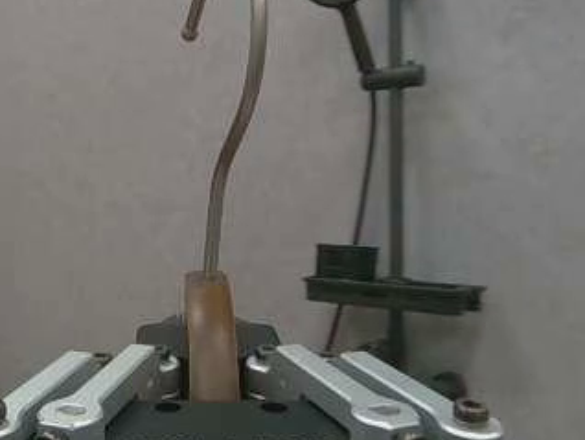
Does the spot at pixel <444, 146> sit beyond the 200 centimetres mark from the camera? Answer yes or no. no
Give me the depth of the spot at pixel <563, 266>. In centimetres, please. Estimated at 109.3 centimetres.
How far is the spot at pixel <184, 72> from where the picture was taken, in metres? 1.495 metres.
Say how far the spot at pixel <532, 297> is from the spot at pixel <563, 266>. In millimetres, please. Just about 70 millimetres.
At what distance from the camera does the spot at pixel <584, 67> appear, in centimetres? It's 106.2 centimetres away.
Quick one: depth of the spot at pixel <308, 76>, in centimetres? Its depth is about 132.3 centimetres.
